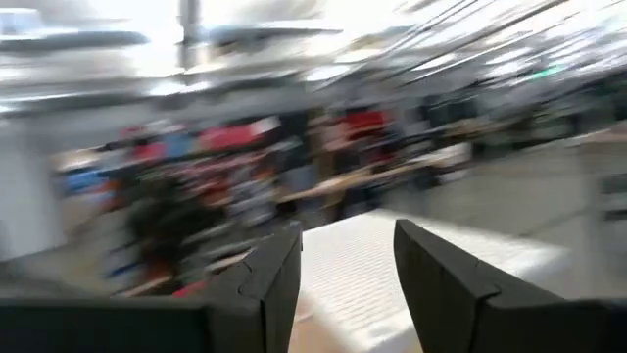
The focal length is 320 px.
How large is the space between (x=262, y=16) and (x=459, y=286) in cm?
436.0

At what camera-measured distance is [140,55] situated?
3.718m

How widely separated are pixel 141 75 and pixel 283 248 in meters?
4.716

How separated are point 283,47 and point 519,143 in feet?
12.790

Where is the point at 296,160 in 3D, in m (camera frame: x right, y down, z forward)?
(-0.150, -0.148, 2.543)

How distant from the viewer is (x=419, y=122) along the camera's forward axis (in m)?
4.917

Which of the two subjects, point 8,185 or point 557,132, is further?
point 557,132

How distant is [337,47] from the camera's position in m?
4.698

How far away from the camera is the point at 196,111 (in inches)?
182.51

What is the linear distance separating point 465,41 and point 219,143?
4.314 meters

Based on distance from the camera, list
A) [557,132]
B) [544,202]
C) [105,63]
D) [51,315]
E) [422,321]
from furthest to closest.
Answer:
[557,132]
[105,63]
[544,202]
[422,321]
[51,315]

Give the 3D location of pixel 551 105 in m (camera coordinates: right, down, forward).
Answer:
(3.634, -1.130, 4.838)

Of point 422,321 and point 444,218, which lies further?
point 444,218

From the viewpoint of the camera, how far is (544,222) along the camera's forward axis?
9.363 feet

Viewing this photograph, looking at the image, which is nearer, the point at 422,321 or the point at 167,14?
the point at 422,321

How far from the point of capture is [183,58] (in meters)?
3.674

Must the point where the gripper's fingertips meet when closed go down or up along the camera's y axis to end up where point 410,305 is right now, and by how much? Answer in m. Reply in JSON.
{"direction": "down", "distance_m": 0.018}

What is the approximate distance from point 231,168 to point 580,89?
5279 mm

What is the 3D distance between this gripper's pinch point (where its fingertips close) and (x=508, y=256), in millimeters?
265

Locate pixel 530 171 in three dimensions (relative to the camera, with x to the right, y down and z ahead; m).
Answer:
(3.198, -0.115, 4.672)

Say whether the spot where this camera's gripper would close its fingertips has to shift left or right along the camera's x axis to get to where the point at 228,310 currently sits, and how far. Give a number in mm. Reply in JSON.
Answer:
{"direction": "left", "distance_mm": 22}

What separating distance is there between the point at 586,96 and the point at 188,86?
581.0 cm

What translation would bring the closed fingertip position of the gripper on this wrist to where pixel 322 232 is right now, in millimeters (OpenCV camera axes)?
(2, 69, 405)

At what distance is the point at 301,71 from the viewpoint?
4.824 meters

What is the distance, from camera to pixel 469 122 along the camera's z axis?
16.225ft

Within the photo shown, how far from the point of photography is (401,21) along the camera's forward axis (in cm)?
452.7

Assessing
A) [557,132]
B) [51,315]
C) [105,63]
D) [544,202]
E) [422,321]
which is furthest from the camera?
[557,132]
